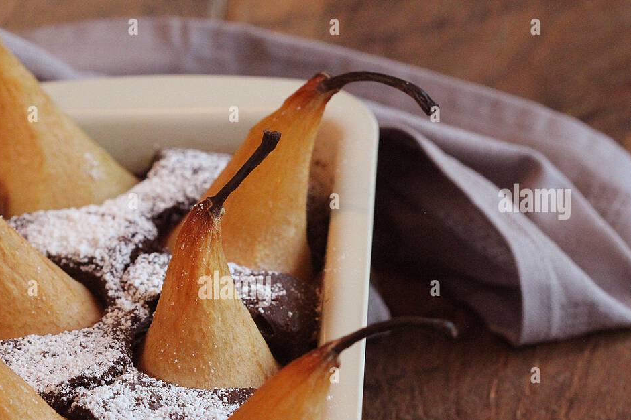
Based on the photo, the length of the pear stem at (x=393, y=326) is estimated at 3.4 centimeters.
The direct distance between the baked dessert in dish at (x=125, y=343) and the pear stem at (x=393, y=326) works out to 11.2 centimeters.
